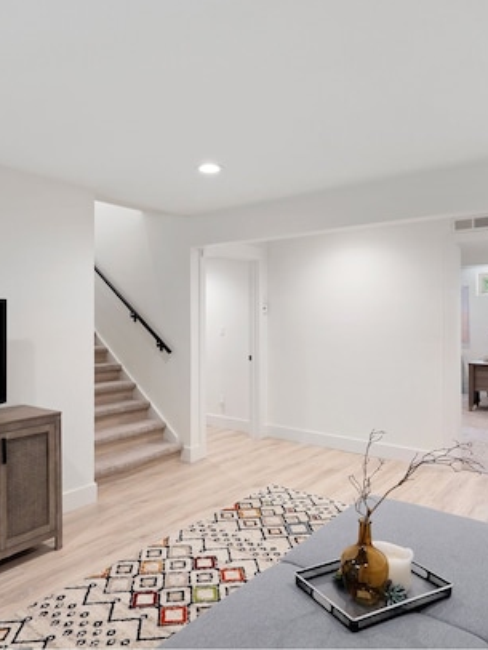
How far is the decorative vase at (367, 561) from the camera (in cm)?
165.0
